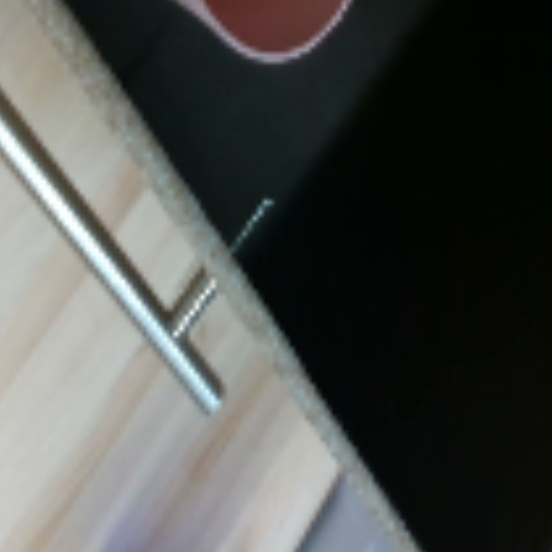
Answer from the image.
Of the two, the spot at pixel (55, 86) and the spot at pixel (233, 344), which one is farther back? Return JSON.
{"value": "spot at pixel (233, 344)"}
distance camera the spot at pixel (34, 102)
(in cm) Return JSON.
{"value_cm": 51.6}
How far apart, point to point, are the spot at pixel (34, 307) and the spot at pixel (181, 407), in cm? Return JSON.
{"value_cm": 16.0}
